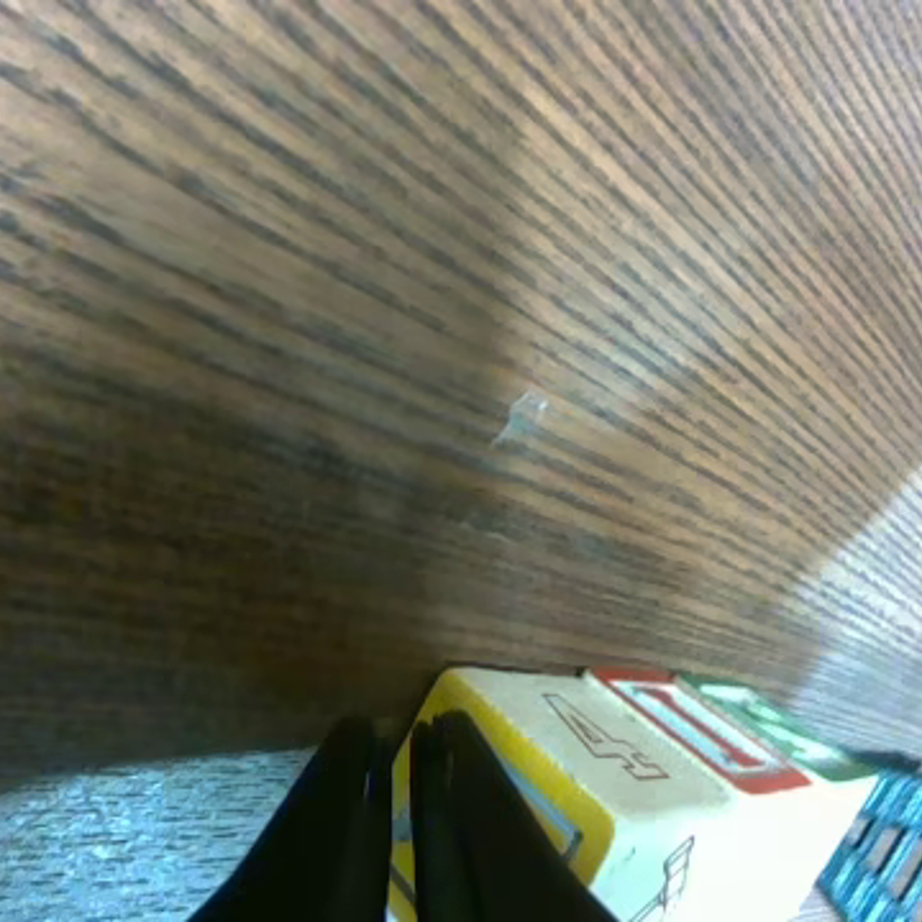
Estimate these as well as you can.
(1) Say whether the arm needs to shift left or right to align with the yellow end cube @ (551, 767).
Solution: Right
